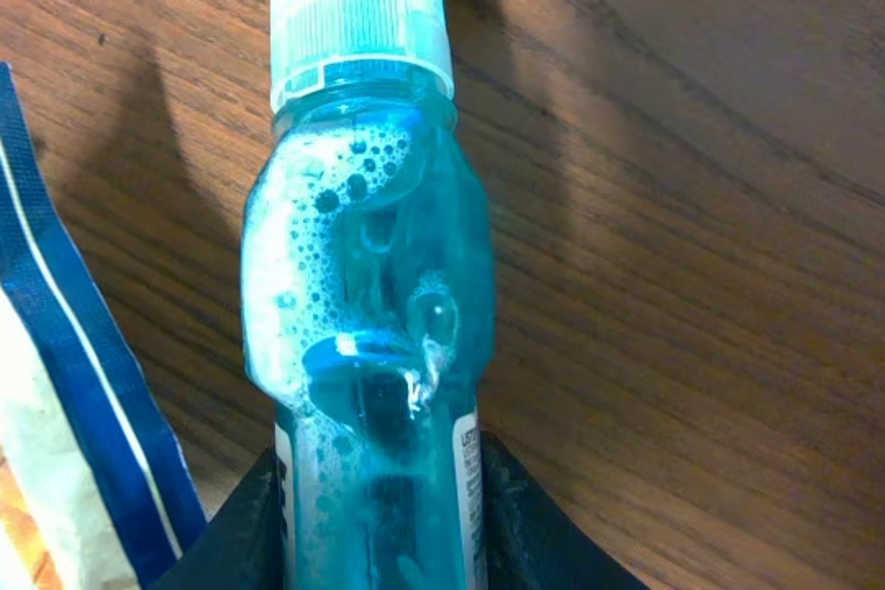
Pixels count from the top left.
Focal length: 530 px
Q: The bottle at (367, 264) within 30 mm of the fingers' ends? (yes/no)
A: no
